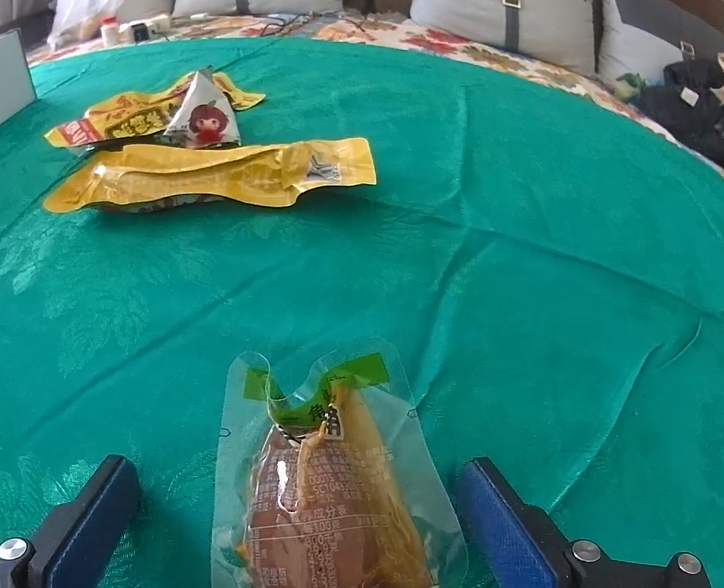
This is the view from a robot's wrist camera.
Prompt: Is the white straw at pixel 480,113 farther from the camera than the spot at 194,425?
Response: Can't see any white straw.

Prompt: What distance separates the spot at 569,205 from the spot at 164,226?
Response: 23 cm.

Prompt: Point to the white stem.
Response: Not in the image.

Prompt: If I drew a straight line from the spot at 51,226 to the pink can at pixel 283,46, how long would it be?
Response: No pink can in this image.

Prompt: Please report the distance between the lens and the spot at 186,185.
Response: 18 cm.

